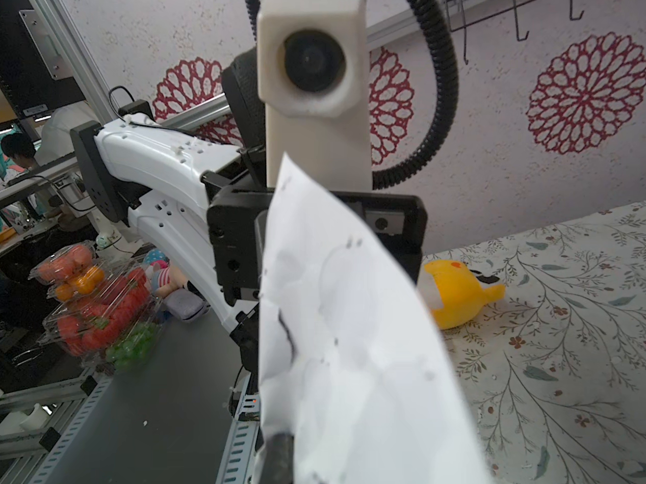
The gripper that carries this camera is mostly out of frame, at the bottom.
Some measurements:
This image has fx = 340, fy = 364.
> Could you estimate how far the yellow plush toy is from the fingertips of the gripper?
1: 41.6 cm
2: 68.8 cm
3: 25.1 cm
1: 41.6 cm
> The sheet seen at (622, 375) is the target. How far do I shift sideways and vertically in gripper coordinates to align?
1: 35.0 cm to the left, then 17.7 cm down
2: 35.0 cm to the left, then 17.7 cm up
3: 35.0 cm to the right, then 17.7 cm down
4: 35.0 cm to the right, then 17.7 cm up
3: 35.0 cm to the right, then 17.7 cm down
